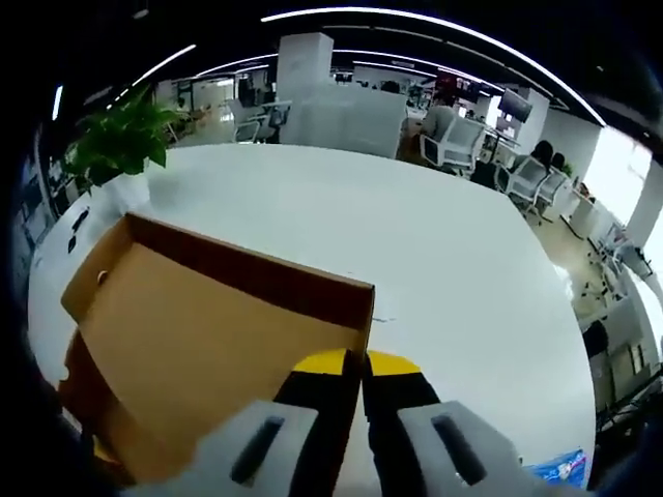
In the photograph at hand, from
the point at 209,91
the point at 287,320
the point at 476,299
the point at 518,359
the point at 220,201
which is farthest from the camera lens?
the point at 209,91

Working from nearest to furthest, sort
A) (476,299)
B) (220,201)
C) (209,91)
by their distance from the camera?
1. (476,299)
2. (220,201)
3. (209,91)

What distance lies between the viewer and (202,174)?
0.534 m

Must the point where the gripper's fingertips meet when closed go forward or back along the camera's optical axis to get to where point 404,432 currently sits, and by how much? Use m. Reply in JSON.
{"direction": "back", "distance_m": 0.080}

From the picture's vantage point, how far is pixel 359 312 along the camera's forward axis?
136 mm

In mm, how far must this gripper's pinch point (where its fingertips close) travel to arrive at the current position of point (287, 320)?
57

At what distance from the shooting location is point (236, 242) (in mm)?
333

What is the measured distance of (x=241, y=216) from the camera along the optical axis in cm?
38.7

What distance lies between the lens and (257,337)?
135mm

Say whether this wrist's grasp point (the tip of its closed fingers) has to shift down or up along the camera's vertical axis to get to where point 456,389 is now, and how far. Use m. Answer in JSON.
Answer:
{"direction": "down", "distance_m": 0.103}

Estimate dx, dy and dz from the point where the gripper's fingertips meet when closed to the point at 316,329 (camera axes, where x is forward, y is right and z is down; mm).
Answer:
(14, -33, -3)

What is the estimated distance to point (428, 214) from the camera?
17.85 inches

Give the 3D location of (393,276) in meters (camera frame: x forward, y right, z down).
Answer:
(0.314, 0.066, 0.036)

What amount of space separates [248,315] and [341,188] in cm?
40.8

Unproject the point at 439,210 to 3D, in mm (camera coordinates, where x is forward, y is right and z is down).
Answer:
(476, 216, -98)

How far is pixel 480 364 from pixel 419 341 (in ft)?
0.307

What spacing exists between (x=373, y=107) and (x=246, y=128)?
83.21 inches

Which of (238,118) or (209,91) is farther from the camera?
(209,91)

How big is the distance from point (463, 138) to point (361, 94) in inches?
62.42

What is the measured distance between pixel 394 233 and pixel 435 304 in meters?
0.157

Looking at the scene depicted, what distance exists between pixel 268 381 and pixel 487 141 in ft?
12.212

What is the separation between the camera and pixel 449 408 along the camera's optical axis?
0.175ft

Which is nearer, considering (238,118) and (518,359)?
(518,359)

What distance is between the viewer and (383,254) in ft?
1.141

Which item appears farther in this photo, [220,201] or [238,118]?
[238,118]

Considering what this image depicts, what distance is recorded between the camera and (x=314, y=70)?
3620 mm

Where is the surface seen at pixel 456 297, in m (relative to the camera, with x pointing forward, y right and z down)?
(0.294, 0.162, 0.068)
